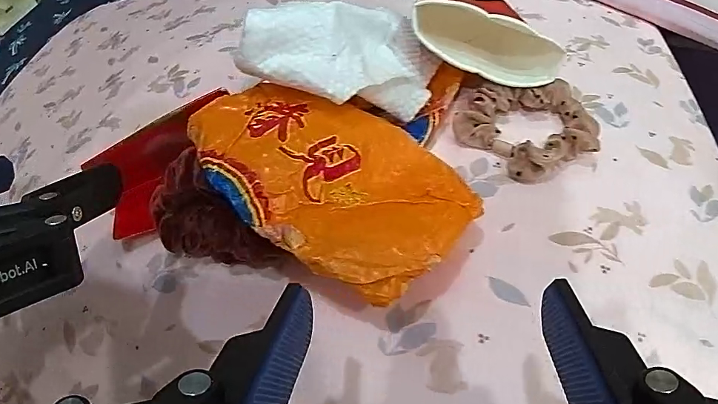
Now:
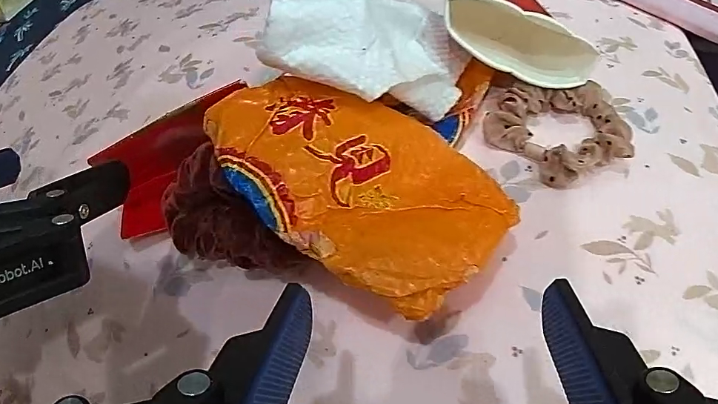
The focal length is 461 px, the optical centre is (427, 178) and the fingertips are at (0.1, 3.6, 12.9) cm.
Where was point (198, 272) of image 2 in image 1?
[185, 269]
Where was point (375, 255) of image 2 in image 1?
[343, 246]
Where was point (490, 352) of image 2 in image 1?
[458, 339]
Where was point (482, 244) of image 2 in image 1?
[444, 235]
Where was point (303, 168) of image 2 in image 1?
[277, 167]
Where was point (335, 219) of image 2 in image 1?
[306, 213]
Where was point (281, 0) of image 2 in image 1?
[256, 11]
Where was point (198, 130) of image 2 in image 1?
[183, 136]
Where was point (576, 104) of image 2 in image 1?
[544, 102]
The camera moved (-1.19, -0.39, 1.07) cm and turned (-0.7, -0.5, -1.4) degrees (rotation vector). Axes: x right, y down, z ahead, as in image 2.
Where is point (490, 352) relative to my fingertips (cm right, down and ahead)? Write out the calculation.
In image 1: (458, 339)
Lens distortion: too large to triangulate
Depth ≈ 16.6 cm
Right of the camera ≈ 2.4 cm
Down from the camera ≈ 6.6 cm
Offset = (right, down, depth) - fingertips = (2.4, 6.6, 16.6) - (0.1, 3.6, 12.9) = (2.3, 3.0, 3.7) cm
Is that point where the fingertips would close? no
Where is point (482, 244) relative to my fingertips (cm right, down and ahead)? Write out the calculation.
In image 1: (444, 235)
Lens distortion: small
Without the rotation = (444, 235) rotated by (0.7, 0.5, 1.4) degrees = (447, 230)
Parallax in x = 447 - 482 = -35 px
Pixels from centre = 447 - 427 = 20 px
Depth = (focal length * move right - pixels from centre * move ahead) / parallax = (461 * (-1.19) - 20 * 1.07) / (-35) = (-548.59 - 21.4) / (-35) = -569.99 / (-35) = 16.3 cm
Right of the camera = (x - centre x) * depth / focal length = (482 - 427) * 16.3 / 461 = 1.9 cm
Down from the camera = (y - centre y) * depth / focal length = (244 - 178) * 16.3 / 461 = 2.3 cm
Offset = (right, down, depth) - fingertips = (1.9, 2.3, 16.3) - (0.1, 3.6, 12.9) = (1.8, -1.3, 3.4) cm
Is that point where the fingertips would close? no
